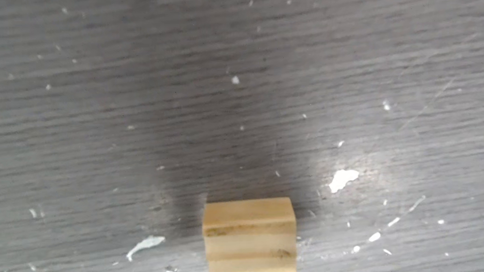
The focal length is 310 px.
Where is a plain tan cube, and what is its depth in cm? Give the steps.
Position in the image: (246, 228)
Edge pixels: (205, 252), (295, 245)
Span in pixels = sqrt((295 - 205)^2 + (252 - 245)^2) = 90 px
True span: about 2.9 cm
Distance from the camera = focal length * true span / span in pixels = 310 * 2.9 / 90 = 10.0 cm
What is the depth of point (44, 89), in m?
0.093
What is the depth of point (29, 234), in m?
0.110
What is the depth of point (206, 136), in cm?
10.2
